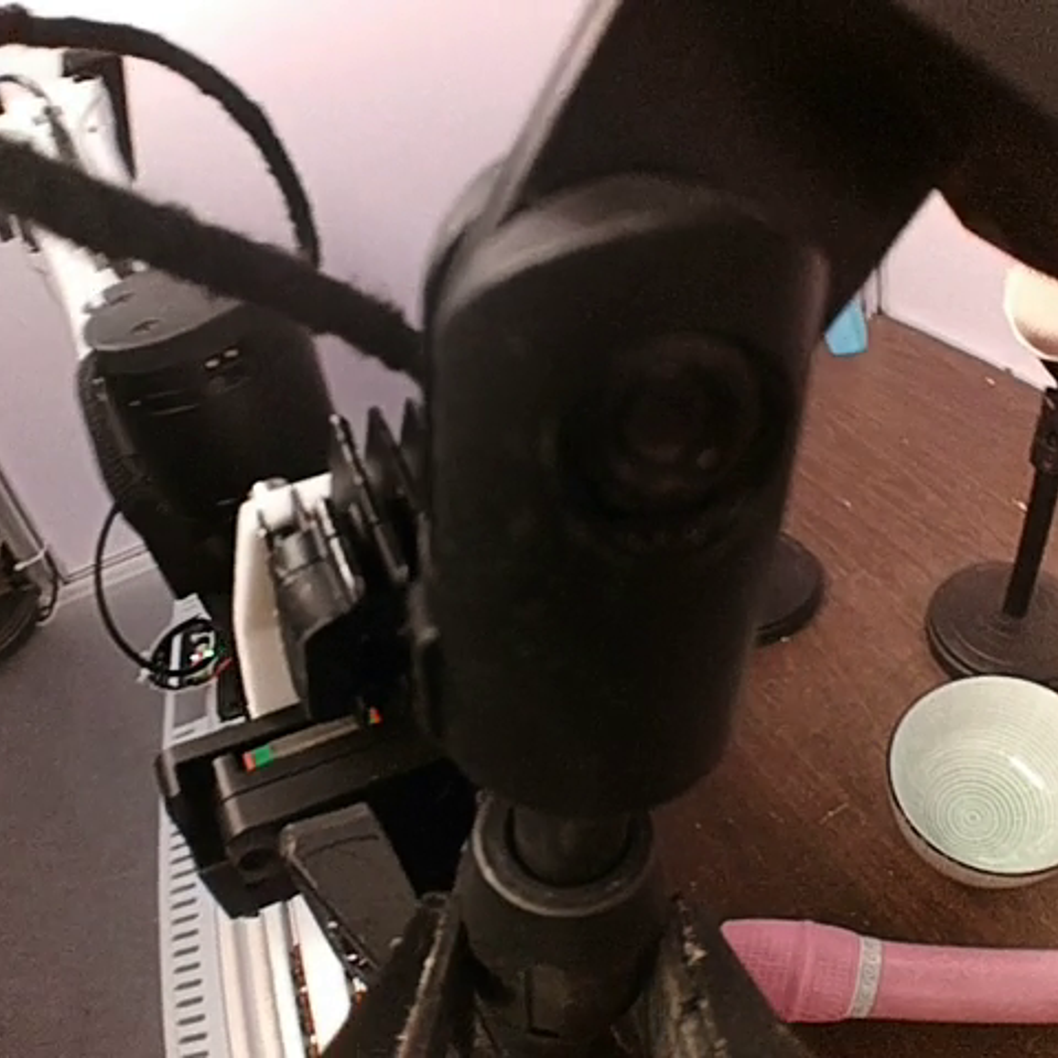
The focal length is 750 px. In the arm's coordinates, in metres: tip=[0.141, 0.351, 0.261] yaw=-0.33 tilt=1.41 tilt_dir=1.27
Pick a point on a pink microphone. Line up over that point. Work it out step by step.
Pink microphone: at (818, 970)
Spot straight below the gripper: below the picture
Offset right in the picture: about 0.068 m
Offset up in the picture: about 0.063 m
Picture right, in the arm's axes = (cos(yaw), sin(yaw)) = (cos(-0.33), sin(-0.33)) = (0.946, -0.324)
Picture up, in the arm's axes = (-sin(yaw), cos(yaw)) = (0.324, 0.946)
Move = offset right * picture right + offset up * picture up = 0.068 * (0.946, -0.324) + 0.063 * (0.324, 0.946) = (0.085, 0.038) m
New position = tip + move = (0.141, 0.351) + (0.085, 0.038) = (0.226, 0.389) m
Length of the move = sqrt(0.085^2 + 0.038^2) = 0.093 m
Lined up already (within 0.02 m)? 0.093 >= 0.02, so no
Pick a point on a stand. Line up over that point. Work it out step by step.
Stand: at (1001, 618)
Spot straight below the gripper: below the picture
Offset right in the picture: about 0.236 m
Offset up in the picture: about 0.253 m
Picture right, in the arm's axes = (cos(yaw), sin(yaw)) = (cos(-0.33), sin(-0.33)) = (0.946, -0.324)
Picture up, in the arm's axes = (-sin(yaw), cos(yaw)) = (0.324, 0.946)
Move = offset right * picture right + offset up * picture up = 0.236 * (0.946, -0.324) + 0.253 * (0.324, 0.946) = (0.305, 0.163) m
New position = tip + move = (0.141, 0.351) + (0.305, 0.163) = (0.446, 0.514) m
Length of the move = sqrt(0.305^2 + 0.163^2) = 0.346 m
Lined up already (within 0.02 m)? 0.346 >= 0.02, so no
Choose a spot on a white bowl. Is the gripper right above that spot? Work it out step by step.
White bowl: at (1001, 770)
Spot straight below the gripper: below the picture
Offset right in the picture: about 0.188 m
Offset up in the picture: about 0.149 m
Picture right, in the arm's axes = (cos(yaw), sin(yaw)) = (cos(-0.33), sin(-0.33)) = (0.946, -0.324)
Picture up, in the arm's axes = (-sin(yaw), cos(yaw)) = (0.324, 0.946)
Move = offset right * picture right + offset up * picture up = 0.188 * (0.946, -0.324) + 0.149 * (0.324, 0.946) = (0.226, 0.080) m
New position = tip + move = (0.141, 0.351) + (0.226, 0.080) = (0.367, 0.431) m
Length of the move = sqrt(0.226^2 + 0.080^2) = 0.240 m
Lined up (within 0.02 m)? 0.240 >= 0.02, so no
